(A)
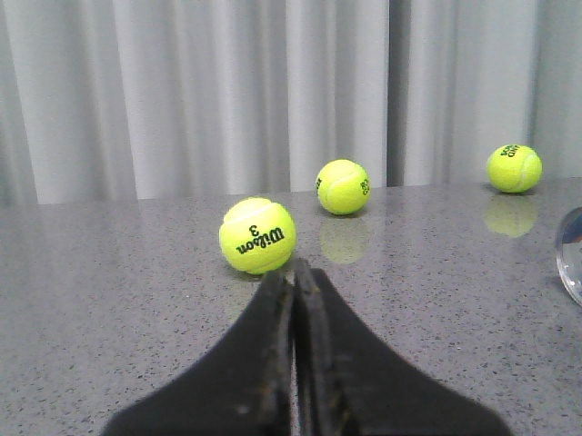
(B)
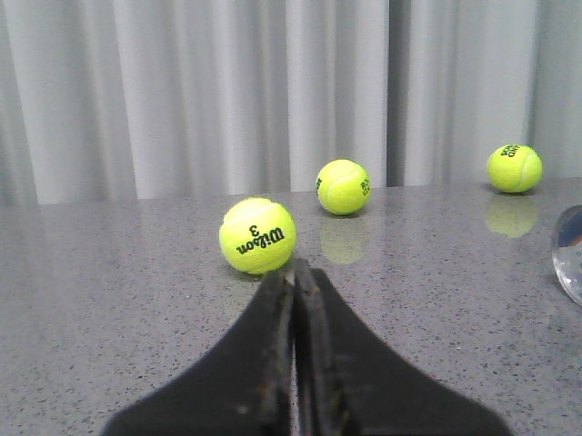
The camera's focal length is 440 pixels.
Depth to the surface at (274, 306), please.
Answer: 9.7 centimeters
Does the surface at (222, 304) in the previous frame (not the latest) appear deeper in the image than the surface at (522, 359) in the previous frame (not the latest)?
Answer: yes
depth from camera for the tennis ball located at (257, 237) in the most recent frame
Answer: 37.2 centimeters
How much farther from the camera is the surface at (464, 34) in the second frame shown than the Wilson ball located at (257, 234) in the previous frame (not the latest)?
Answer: 28.3 centimeters
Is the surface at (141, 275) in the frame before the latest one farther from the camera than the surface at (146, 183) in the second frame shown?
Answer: no
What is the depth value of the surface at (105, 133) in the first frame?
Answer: 67.2 centimeters
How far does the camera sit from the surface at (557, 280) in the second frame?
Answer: 36.6 centimeters
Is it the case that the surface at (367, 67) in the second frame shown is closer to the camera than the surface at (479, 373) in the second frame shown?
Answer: no
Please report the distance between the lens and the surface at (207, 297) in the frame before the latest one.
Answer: 36.6 centimeters
